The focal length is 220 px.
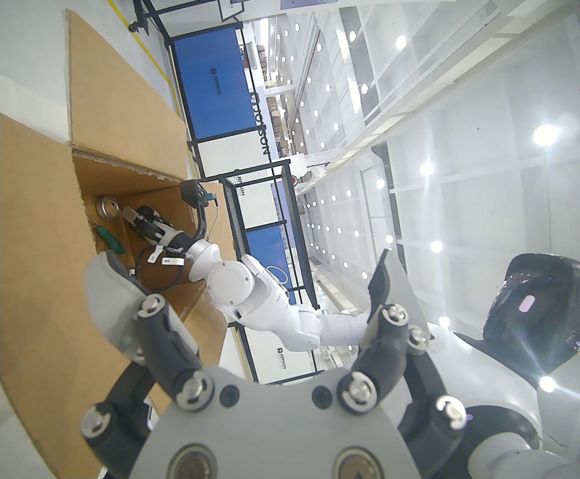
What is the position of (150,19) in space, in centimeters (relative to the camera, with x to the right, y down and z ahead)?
(-155.0, -273.7, 240.6)

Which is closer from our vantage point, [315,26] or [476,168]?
[476,168]

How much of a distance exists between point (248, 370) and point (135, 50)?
4.282 metres

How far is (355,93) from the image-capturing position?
4.475 m

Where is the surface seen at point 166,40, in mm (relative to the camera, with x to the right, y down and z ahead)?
(-1549, -2824, 2817)

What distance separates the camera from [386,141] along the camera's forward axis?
475.9cm

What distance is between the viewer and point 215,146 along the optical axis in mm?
3049

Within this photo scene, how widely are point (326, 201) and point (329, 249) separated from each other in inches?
59.48

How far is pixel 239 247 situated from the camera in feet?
3.770

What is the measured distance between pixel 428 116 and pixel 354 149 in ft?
5.100

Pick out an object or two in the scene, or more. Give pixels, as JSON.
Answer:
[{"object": "ring", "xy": [107, 207]}]

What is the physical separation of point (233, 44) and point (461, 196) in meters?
4.381

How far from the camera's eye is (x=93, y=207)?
1.258ft

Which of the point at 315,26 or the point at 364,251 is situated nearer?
the point at 315,26

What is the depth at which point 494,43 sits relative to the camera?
8.491ft

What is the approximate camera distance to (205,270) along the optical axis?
1.219 ft

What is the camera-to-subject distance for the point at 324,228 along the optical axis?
6854mm

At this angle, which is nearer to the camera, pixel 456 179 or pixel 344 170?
pixel 456 179
